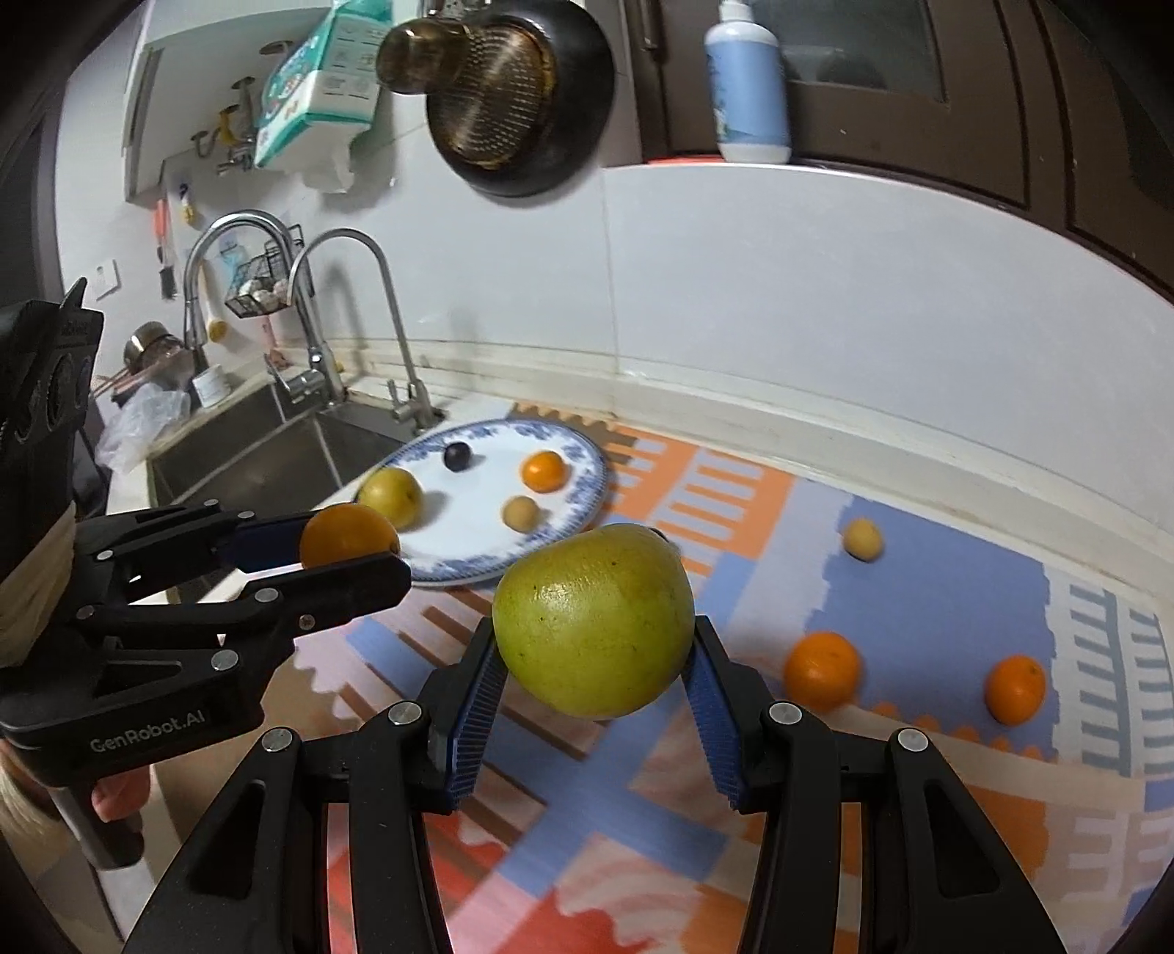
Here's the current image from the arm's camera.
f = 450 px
If a cloth is pulled across the picture starting from the right edge, which gets covered first: the small dull yellow fruit at (389, 492) or the large green fruit at (593, 617)?
the large green fruit
In a re-render with exponential distance fog, which would show stronger contrast, the small dull yellow fruit at (389, 492) or the large green fruit at (593, 617)?
the large green fruit
Would cropping away the left half of this picture keep the small dull yellow fruit at (389, 492) in view?
no
If an ultrasonic sensor beside the lens pinged both, which echo would return last: the curved steel faucet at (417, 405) or the small dull yellow fruit at (389, 492)?
the curved steel faucet
